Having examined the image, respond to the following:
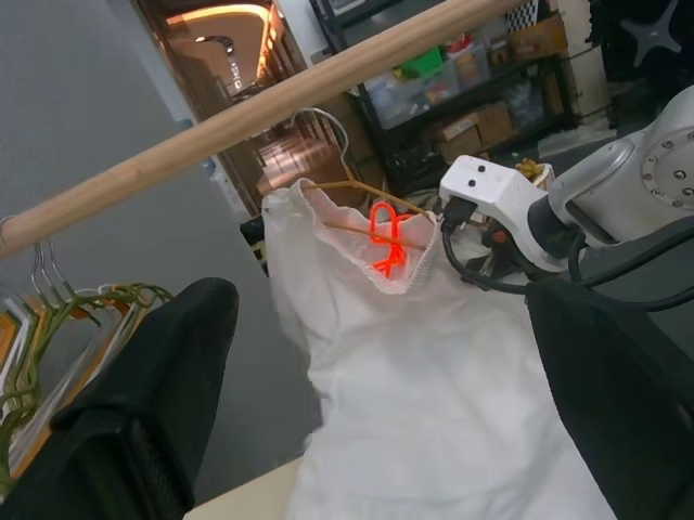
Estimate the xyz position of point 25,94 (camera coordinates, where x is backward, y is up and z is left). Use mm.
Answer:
(-515, 205, 391)

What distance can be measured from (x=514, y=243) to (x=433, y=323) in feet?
0.33

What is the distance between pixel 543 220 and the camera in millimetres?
301

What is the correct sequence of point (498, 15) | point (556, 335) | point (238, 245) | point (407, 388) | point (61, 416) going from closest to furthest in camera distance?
point (61, 416) < point (556, 335) < point (498, 15) < point (407, 388) < point (238, 245)

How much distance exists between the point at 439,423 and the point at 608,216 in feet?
0.60

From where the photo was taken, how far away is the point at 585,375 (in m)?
0.08

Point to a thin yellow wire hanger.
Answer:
(354, 205)

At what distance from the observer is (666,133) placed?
0.716 ft

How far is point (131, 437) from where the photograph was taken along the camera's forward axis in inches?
2.44

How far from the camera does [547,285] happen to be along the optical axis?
9.4 centimetres

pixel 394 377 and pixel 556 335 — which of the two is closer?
pixel 556 335

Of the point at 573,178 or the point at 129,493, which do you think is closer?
the point at 129,493

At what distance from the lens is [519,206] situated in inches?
12.27

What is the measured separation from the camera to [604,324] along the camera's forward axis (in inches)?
2.89

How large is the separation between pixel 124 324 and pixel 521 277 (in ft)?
1.33

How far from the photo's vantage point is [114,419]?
6.2 cm

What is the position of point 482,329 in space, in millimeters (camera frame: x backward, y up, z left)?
(-358, -57, -115)

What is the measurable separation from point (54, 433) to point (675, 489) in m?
0.09

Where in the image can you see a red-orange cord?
(386, 233)
